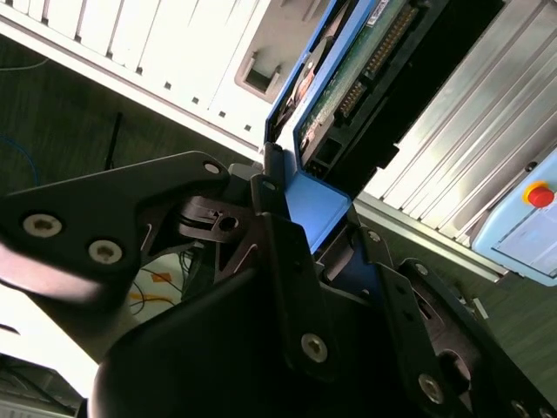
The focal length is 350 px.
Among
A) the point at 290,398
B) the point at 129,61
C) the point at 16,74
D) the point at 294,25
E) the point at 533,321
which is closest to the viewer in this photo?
the point at 290,398

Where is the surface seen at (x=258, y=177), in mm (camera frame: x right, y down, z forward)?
(-7, -10, 120)

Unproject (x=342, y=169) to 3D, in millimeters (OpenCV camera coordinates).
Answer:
(24, -14, 129)

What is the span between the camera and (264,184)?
0.12m

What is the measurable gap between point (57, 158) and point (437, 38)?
1620mm

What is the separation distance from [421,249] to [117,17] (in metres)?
1.54

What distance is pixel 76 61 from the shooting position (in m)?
0.44

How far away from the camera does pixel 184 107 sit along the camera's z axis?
47.6 centimetres

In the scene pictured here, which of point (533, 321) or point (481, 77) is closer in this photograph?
point (481, 77)

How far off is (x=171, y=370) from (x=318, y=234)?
0.302ft

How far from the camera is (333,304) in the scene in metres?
0.09

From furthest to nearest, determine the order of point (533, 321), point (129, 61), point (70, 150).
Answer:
point (533, 321)
point (70, 150)
point (129, 61)

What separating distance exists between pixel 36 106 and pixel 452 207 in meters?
1.46

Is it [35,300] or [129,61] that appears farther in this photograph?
[129,61]

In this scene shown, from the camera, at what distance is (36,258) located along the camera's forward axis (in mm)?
61

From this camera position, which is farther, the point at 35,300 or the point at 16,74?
the point at 16,74

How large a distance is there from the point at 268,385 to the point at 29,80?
1.57 meters

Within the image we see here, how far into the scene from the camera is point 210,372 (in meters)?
0.06

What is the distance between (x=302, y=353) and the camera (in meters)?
0.07

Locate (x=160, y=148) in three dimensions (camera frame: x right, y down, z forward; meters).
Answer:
(-0.468, -0.233, 1.371)

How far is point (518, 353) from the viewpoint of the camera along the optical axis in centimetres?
206.4

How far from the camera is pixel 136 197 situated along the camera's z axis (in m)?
0.09

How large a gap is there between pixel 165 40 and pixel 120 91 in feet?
0.31
